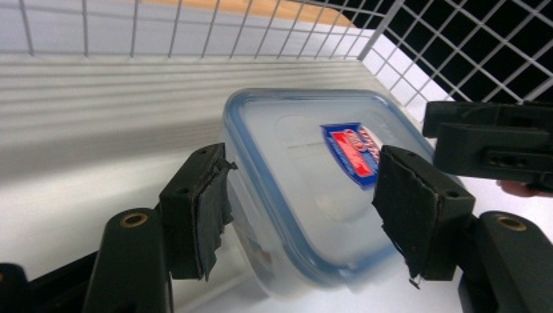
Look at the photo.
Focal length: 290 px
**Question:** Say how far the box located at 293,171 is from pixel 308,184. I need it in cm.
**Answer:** 0.7cm

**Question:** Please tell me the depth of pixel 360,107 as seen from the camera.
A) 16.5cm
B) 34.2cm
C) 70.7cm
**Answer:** A) 16.5cm

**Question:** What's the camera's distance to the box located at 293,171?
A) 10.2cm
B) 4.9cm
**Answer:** A) 10.2cm

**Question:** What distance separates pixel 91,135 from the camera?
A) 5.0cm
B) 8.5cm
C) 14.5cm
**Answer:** C) 14.5cm

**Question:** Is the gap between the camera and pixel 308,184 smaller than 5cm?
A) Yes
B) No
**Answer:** B) No

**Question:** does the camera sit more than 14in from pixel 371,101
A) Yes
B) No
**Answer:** B) No

